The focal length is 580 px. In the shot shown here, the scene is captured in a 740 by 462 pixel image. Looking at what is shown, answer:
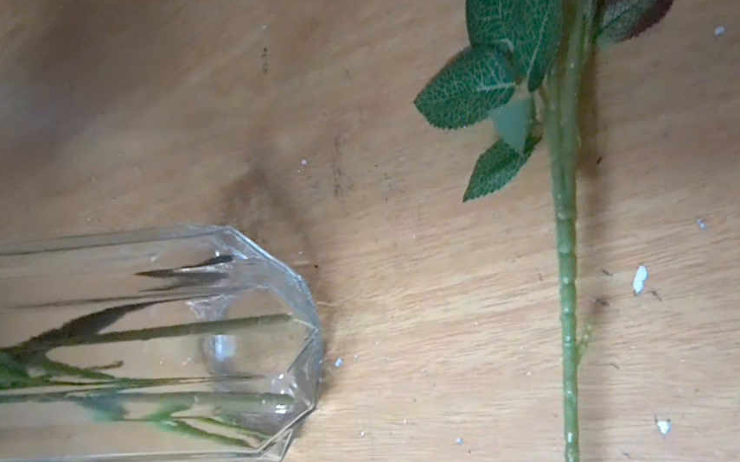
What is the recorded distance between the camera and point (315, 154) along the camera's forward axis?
0.282 meters

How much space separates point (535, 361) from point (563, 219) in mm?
50

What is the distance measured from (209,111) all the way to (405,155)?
0.447 ft

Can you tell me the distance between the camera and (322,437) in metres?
0.262

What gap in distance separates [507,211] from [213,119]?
7.31 inches

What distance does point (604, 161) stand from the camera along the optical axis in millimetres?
191

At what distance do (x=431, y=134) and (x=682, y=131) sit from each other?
0.315ft

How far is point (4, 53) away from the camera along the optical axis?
51.5 cm

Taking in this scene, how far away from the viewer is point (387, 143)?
0.255 meters

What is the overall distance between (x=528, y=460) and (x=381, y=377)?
2.86 inches

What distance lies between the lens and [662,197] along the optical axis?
178mm

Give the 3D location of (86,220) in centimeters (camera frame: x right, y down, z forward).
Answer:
(-18.3, -0.2, 41.7)

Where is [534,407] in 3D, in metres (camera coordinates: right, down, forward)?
(0.060, 0.059, 0.197)

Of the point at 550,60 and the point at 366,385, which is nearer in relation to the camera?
the point at 550,60

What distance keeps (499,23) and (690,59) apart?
0.067 meters

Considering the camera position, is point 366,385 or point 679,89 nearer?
point 679,89

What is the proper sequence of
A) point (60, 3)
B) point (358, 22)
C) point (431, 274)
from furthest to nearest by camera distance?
point (60, 3)
point (358, 22)
point (431, 274)

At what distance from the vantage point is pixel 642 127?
18.5 cm

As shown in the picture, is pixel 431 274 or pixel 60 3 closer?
pixel 431 274

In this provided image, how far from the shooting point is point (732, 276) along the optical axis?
6.34 inches

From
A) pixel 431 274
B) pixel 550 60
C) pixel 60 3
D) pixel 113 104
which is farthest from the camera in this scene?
pixel 60 3

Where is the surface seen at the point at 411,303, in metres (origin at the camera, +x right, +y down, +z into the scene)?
(0.018, 0.029, 0.238)

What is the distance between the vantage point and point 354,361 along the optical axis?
25.4cm
